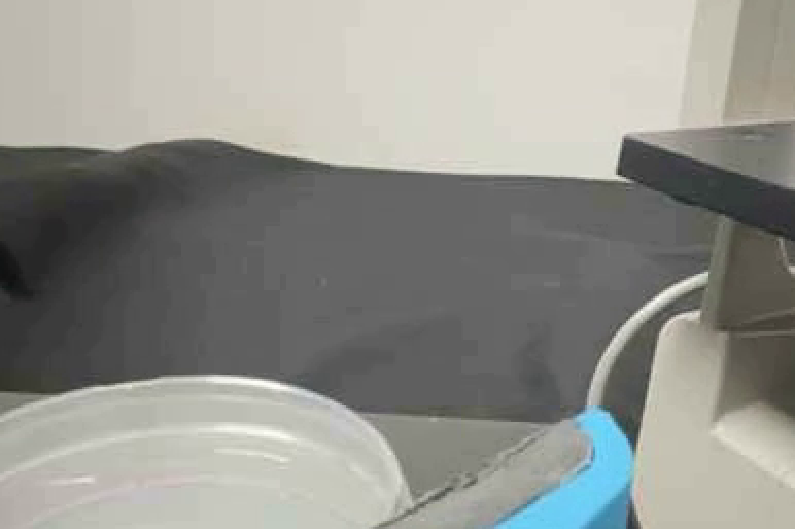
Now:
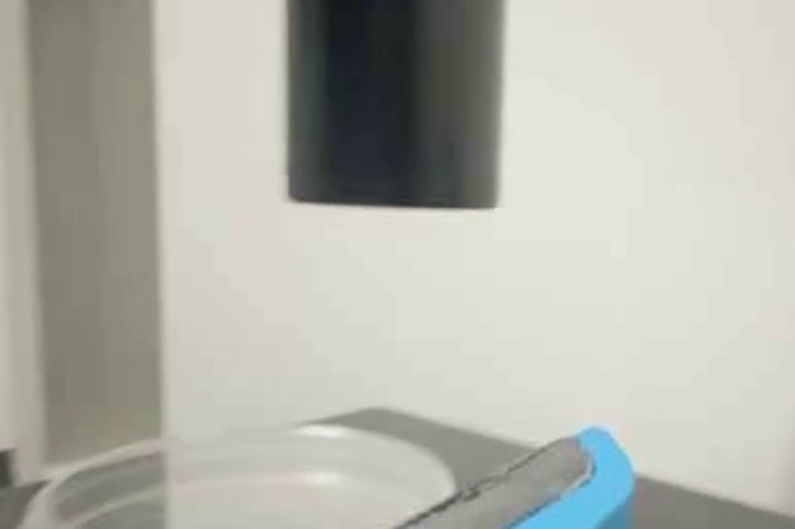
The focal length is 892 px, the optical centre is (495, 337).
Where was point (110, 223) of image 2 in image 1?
out of view
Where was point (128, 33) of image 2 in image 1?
out of view
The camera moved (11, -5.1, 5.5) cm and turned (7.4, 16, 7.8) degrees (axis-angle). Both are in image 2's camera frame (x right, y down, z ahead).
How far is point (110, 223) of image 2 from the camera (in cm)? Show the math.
In image 1: out of view, so can't triangulate
Estimated depth ≈ 26.1 cm
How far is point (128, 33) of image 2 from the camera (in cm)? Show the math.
In image 1: out of view, so can't triangulate
Estimated depth ≈ 25.2 cm
